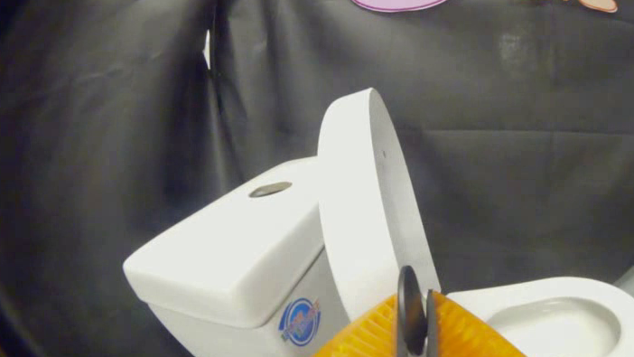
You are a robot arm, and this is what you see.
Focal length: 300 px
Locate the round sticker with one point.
[298, 322]
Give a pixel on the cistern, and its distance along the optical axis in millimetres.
[234, 254], 169 millimeters
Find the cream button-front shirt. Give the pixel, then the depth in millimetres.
No cream button-front shirt visible
